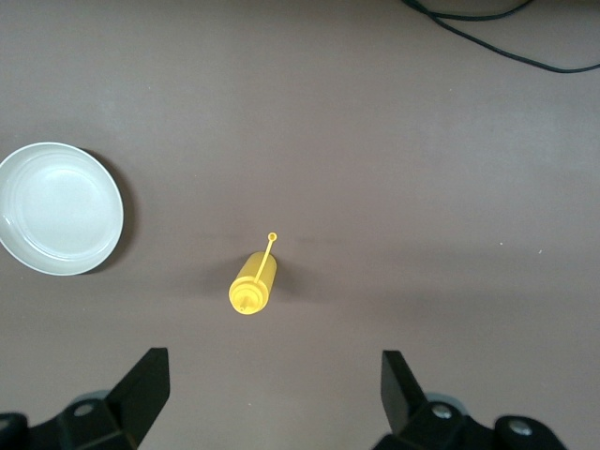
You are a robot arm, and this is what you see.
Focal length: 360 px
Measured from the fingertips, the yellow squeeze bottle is 26.4 centimetres away.
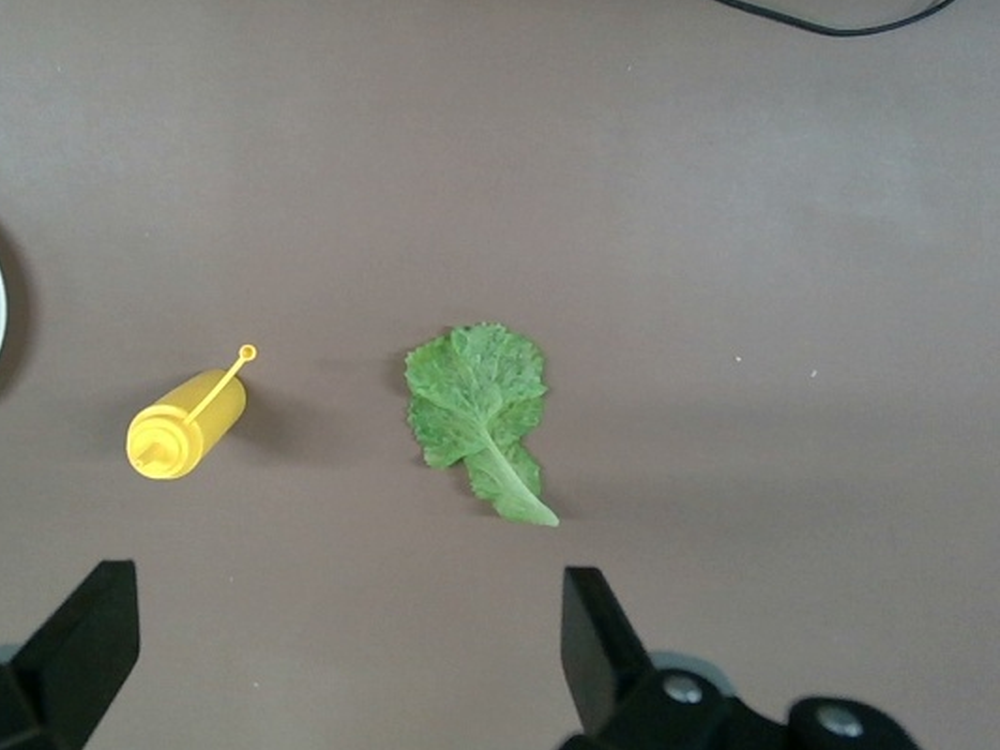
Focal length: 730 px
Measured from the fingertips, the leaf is 41.3 centimetres away.
